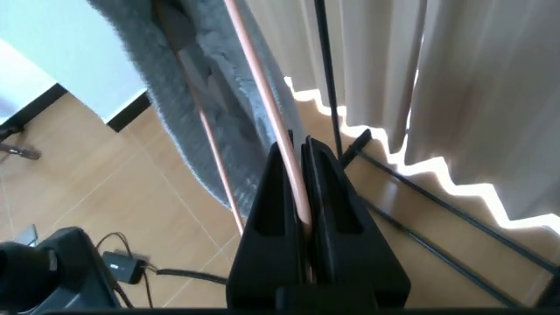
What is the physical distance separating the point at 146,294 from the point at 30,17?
1279 millimetres

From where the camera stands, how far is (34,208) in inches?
65.57

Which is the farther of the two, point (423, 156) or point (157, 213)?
point (157, 213)

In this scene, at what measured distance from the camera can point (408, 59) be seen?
0.734 metres

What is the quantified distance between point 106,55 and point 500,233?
74.90 inches

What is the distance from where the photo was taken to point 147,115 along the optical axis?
1.757m

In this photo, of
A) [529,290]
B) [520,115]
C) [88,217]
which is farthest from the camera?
[88,217]

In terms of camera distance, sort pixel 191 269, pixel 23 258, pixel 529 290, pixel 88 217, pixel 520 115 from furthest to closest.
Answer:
pixel 88 217 → pixel 191 269 → pixel 529 290 → pixel 520 115 → pixel 23 258

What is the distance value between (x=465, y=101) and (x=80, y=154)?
2.031 metres

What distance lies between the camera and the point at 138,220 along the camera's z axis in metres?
1.391

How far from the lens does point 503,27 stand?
0.529 metres

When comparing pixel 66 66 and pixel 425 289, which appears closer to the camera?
pixel 425 289

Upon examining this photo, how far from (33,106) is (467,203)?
111.23 inches

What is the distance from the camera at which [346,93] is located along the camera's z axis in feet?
3.379

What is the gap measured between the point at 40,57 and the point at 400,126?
1597 mm

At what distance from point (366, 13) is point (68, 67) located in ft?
4.797

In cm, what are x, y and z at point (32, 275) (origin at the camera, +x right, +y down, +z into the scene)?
(-34.1, 15.9, 39.1)

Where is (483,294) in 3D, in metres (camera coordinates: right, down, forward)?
(0.603, 0.396, 0.835)

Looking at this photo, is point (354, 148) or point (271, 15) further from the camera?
point (354, 148)

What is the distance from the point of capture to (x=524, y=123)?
2.108ft

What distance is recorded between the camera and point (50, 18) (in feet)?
4.120

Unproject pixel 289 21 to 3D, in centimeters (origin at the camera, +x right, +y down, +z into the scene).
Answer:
(3.3, -44.8, 91.9)

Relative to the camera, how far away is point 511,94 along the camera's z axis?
614 millimetres
